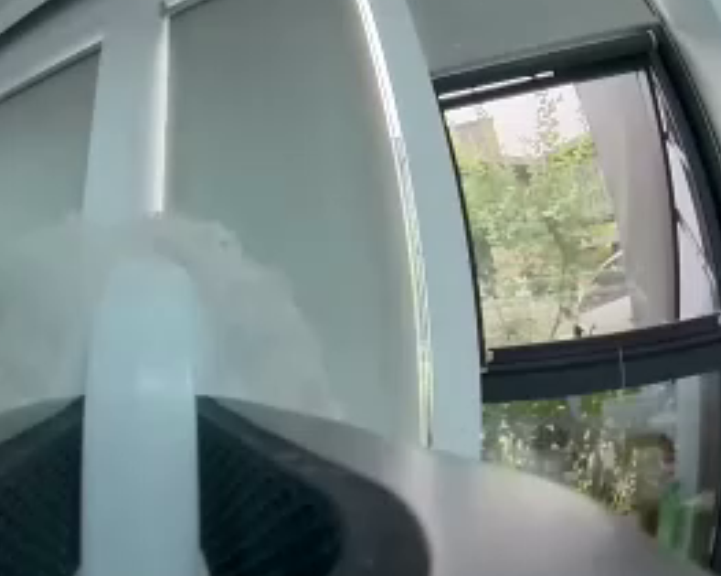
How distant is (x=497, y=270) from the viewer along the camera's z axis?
45.68 inches

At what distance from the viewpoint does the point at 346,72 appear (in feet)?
3.765

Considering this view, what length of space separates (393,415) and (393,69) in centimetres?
79.0

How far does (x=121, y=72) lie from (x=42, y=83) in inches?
29.81

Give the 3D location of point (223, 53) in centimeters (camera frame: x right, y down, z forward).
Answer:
(-41.4, -80.2, 123.8)

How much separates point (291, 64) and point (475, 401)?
102.6 centimetres

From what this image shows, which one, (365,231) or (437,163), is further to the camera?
(365,231)

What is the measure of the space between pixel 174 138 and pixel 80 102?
22.66 inches

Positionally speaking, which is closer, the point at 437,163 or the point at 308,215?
the point at 437,163

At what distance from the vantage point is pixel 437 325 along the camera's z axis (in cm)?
86.4

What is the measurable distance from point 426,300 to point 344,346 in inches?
11.39

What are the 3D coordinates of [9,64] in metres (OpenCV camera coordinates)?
(-1.603, -1.060, 1.293)

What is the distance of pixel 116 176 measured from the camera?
3.537 ft

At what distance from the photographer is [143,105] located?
115.1 cm

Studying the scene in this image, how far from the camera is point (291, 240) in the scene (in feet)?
3.718

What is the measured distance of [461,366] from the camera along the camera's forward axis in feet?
2.781

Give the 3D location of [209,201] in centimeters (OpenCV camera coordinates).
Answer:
(-43.9, -25.4, 118.9)

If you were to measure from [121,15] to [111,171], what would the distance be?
685 mm

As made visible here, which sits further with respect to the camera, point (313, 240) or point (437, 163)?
point (313, 240)

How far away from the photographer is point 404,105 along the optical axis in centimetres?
91.8

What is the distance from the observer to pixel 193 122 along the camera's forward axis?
123.1 centimetres
